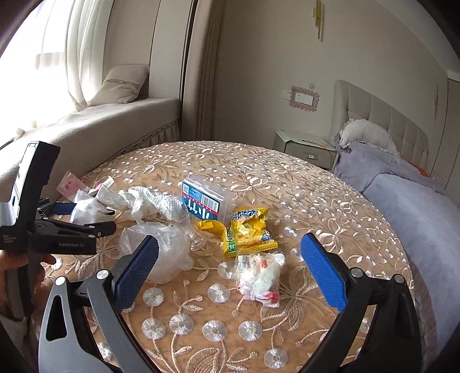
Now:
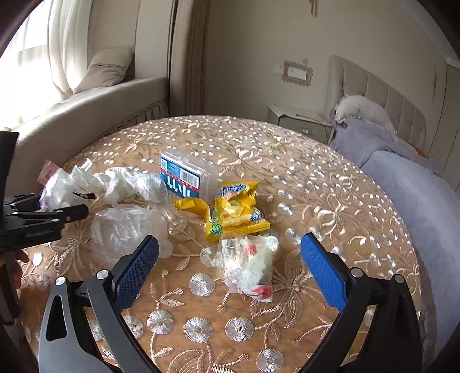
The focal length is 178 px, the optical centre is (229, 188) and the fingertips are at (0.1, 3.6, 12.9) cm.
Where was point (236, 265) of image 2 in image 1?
[251, 276]
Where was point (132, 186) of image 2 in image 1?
[156, 206]
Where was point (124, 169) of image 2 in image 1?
[146, 189]
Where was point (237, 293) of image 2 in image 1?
[249, 300]
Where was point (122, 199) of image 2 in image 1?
[145, 217]
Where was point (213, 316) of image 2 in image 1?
[228, 319]
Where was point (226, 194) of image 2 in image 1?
[240, 218]
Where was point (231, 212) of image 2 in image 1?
[244, 233]
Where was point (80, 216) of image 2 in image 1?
[109, 232]
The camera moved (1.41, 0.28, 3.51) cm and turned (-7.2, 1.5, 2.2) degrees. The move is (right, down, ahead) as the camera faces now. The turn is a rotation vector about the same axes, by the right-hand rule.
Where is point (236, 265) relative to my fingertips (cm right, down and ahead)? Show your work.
Same point in image 1: (251, 276)
Lens distortion: too large to triangulate
Depth: about 13.6 cm
Right of the camera: about 0.6 cm
Down from the camera: about 6.4 cm
From the fingertips = (right, down, depth) - fingertips = (0.6, 6.4, 13.6) - (0.1, 3.6, 12.9) = (0.5, 2.8, 0.7) cm
Between the fingers? no
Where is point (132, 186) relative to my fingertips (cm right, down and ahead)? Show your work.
Same point in image 1: (156, 206)
Lens distortion: too large to triangulate
Depth: about 21.7 cm
Right of the camera: about -13.3 cm
Down from the camera: about -0.3 cm
From the fingertips = (right, down, depth) - fingertips = (-13.3, -0.3, 21.7) - (0.1, 3.6, 12.9) = (-13.4, -3.9, 8.8) cm
Between the fingers? no
